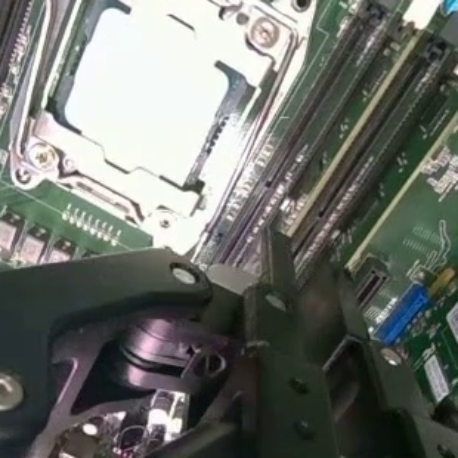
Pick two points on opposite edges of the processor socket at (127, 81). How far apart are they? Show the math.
Real size ≈ 7.5 cm
Edges: (36, 53), (266, 125)
Apparent size = sqrt((266 - 36)^2 + (125 - 53)^2) = 241 px
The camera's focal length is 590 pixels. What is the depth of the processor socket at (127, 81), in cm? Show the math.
Depth = focal length * real size / apparent size = 590 * 7.5 / 241 = 18.4 cm
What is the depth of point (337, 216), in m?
0.20
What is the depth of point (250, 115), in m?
0.18
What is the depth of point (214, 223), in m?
0.21
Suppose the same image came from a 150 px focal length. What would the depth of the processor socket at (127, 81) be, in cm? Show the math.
Depth = focal length * real size / apparent size = 150 * 7.5 / 241 = 4.7 cm
